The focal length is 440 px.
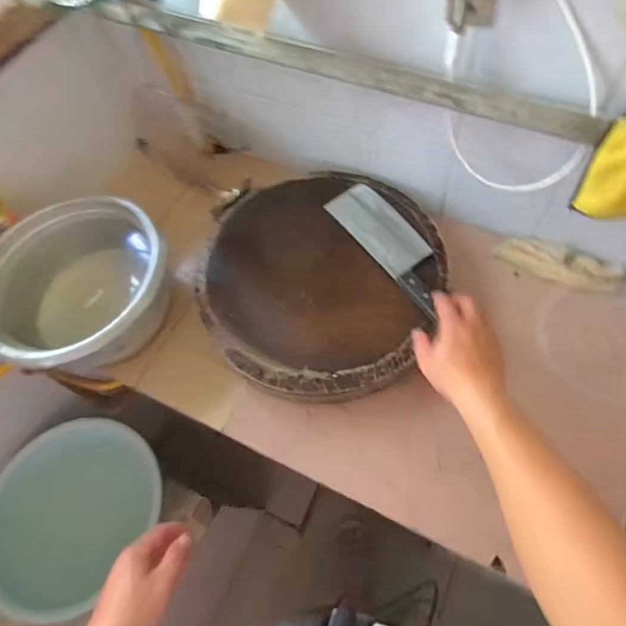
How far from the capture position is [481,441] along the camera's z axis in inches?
16.84

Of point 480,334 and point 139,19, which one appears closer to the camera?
point 480,334

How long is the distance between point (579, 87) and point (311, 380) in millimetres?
453

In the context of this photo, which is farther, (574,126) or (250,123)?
(250,123)

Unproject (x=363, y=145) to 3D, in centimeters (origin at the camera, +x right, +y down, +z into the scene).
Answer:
(8.2, -26.8, 69.2)

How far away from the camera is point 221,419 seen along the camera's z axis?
0.641 metres

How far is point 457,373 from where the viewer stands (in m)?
0.470

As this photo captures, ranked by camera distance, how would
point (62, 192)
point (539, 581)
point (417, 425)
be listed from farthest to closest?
point (62, 192), point (417, 425), point (539, 581)

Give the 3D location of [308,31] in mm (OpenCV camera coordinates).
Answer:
(-5, -355, 540)

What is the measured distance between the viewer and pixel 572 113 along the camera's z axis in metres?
0.419

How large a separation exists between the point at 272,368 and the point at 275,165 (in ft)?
1.195

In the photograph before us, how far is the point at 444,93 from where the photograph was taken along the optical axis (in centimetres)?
45.5

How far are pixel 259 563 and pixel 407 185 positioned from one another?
3.557 feet

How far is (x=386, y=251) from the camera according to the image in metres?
0.643

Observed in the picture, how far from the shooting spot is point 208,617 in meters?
1.196

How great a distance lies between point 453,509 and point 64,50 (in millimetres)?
849

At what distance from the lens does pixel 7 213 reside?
69.2cm

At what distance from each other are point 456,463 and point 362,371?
16.5 centimetres

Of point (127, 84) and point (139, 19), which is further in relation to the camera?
point (127, 84)

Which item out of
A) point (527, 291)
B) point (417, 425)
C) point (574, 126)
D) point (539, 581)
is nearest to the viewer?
point (539, 581)

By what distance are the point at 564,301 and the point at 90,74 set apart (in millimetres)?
815

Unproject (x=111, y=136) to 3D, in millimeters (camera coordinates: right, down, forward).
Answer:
(-347, -307, 771)

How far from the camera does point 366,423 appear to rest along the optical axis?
605mm
